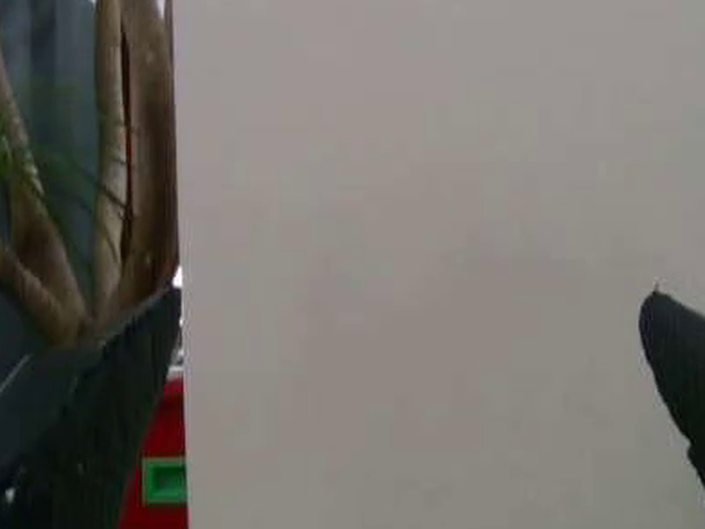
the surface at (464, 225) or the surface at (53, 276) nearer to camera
The surface at (464, 225).

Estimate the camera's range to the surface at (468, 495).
~45.4 centimetres.

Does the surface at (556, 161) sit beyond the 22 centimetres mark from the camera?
Yep.

